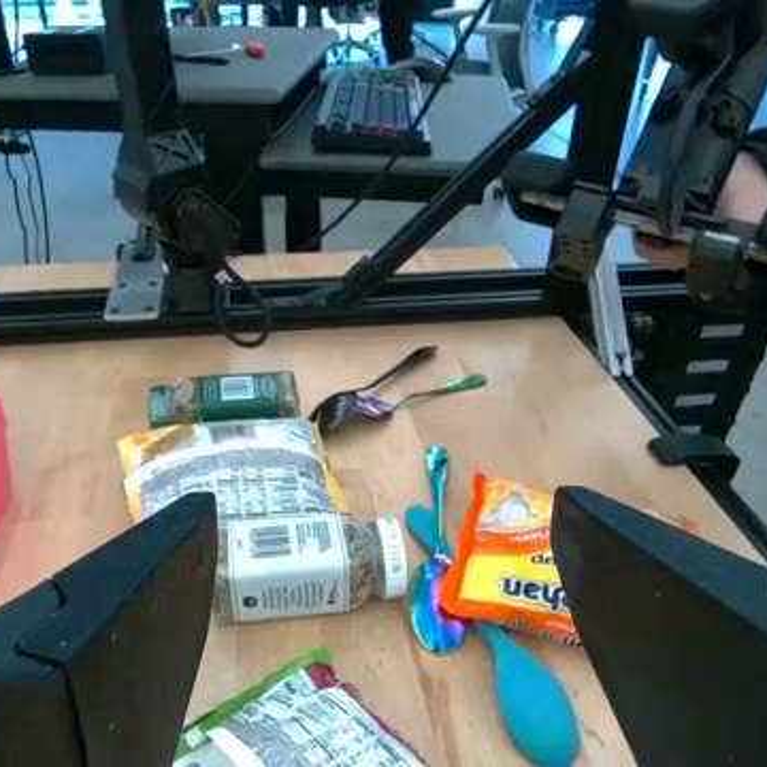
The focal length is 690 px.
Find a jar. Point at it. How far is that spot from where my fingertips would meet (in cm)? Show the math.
Where the fingertips would meet: pixel (380, 510), depth ≈ 11.0 cm
Jar: pixel (307, 563), depth ≈ 36.8 cm
Forward = object depth - fingertip depth = 36.8 - 11.0 = 25.8 cm
Right of the fingertips ≈ -1.5 cm
Down from the fingertips ≈ 7.3 cm
Distance = √(forward² + right² + down²) = √(25.8² + (-1.5)² + 7.3²) = 26.9 cm
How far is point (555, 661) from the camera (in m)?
0.36
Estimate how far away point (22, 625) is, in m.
0.07
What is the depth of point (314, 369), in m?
0.60
